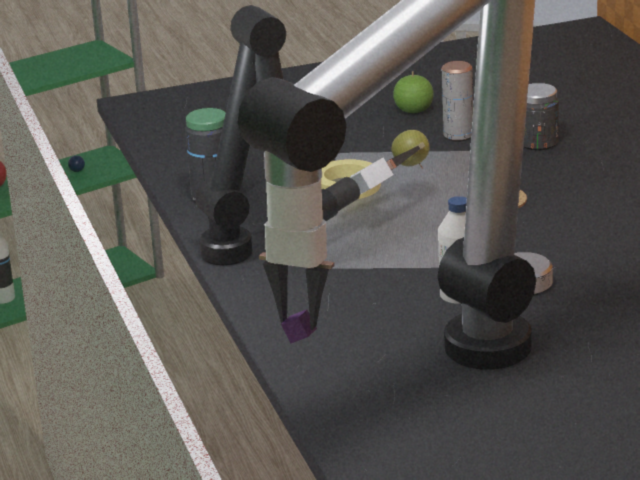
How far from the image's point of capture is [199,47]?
615.5 centimetres

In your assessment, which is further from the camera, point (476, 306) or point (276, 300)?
point (476, 306)

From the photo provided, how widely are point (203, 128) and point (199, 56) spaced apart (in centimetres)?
293.4

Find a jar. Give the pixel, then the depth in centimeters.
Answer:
(541, 117), 334.3 centimeters

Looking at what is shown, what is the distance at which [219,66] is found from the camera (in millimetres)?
5992

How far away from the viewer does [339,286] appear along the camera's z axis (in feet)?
9.696

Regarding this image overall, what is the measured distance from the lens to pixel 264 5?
6486mm

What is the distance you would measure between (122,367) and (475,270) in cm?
50.9

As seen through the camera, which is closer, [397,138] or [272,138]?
[272,138]

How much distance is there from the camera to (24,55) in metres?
6.178

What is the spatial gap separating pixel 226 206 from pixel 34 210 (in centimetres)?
53.1

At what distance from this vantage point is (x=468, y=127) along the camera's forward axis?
3.421 meters

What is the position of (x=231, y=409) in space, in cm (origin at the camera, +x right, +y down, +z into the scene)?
(-18.8, 36.0, 413.6)

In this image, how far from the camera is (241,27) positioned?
2.933 metres

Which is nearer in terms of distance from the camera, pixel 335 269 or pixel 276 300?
pixel 276 300

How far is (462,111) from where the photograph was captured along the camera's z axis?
11.164 ft

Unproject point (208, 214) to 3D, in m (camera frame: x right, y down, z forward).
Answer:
(-0.173, -0.040, 3.018)

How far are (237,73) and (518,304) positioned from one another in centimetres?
59.0
